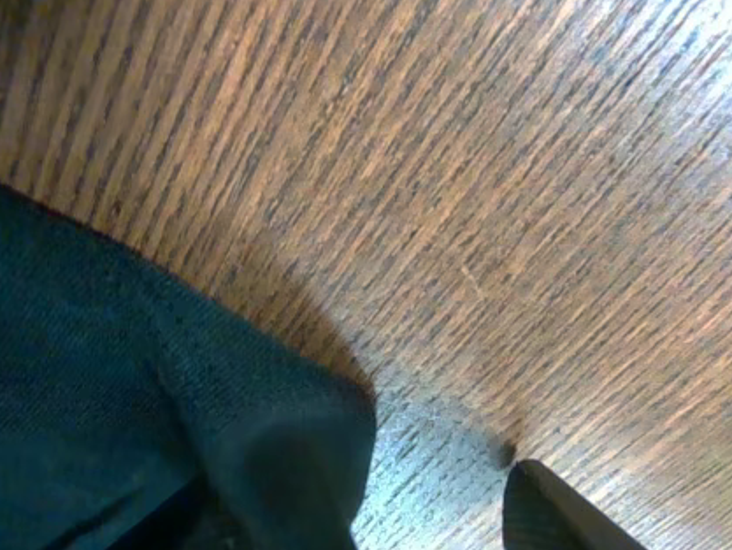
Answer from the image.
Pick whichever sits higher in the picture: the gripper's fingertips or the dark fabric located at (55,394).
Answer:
the dark fabric located at (55,394)
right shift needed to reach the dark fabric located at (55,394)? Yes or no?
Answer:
no
